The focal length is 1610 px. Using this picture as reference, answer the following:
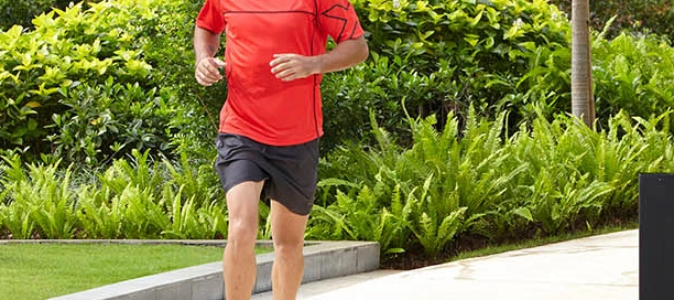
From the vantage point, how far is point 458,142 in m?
11.4

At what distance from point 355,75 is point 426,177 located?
1.10m

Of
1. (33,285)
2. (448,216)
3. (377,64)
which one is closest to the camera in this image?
(33,285)

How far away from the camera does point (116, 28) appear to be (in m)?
14.0

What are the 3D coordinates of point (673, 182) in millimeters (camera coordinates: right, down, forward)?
(1213, 118, 5732)

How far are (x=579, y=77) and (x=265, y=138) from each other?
6887 mm

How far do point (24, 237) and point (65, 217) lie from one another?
287 mm

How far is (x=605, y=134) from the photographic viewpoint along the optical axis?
1275 cm

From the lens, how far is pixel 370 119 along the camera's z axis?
460 inches

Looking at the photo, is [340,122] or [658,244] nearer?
[658,244]

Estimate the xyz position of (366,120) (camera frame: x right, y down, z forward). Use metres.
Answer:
(0.22, -0.22, 12.10)

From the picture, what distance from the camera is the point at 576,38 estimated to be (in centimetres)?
1269

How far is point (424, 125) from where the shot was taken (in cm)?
1131

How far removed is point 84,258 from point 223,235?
121cm

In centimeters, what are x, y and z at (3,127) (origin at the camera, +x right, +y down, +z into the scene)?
(-264, -18, 1296)

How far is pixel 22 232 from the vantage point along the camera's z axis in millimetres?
10588

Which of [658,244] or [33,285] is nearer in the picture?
[658,244]

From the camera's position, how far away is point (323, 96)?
36.1ft

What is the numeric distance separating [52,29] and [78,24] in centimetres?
23

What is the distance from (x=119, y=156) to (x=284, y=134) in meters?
6.65

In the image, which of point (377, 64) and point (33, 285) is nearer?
point (33, 285)

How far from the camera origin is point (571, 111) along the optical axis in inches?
547

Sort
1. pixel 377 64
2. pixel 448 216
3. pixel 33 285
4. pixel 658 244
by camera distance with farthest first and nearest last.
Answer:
1. pixel 377 64
2. pixel 448 216
3. pixel 33 285
4. pixel 658 244
